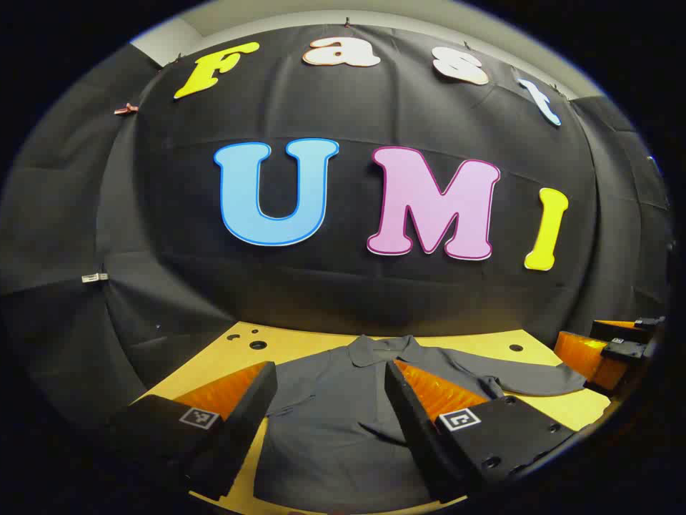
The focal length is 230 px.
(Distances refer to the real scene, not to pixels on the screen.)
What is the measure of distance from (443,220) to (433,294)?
0.237 metres

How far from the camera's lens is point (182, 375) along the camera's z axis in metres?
0.387

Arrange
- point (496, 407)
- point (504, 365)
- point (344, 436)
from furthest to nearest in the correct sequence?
point (504, 365), point (344, 436), point (496, 407)

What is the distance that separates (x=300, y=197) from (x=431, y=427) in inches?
21.82

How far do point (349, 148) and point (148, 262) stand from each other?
2.464 ft

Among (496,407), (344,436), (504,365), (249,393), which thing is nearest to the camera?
(496,407)

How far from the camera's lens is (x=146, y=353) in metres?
0.504

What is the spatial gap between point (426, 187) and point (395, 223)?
132 millimetres

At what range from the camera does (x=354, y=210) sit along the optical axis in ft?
1.797

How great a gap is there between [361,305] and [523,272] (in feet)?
1.763

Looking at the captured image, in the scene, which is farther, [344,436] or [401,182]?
[401,182]

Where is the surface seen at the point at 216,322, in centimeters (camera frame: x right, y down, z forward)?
(-44.8, 26.1, 69.2)

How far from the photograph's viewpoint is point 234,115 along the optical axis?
0.476 m

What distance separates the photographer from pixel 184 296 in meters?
0.645

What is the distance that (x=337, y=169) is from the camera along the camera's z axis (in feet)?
1.711

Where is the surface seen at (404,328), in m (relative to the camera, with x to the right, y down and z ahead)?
(0.192, 0.248, 0.662)

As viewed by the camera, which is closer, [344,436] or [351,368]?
[344,436]

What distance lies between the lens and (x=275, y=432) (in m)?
0.265

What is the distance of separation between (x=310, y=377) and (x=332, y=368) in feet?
0.220

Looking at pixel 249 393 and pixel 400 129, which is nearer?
pixel 249 393

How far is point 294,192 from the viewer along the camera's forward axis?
539 millimetres

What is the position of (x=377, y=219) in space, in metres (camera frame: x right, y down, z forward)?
(0.085, -0.107, 0.550)

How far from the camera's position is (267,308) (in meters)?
0.679
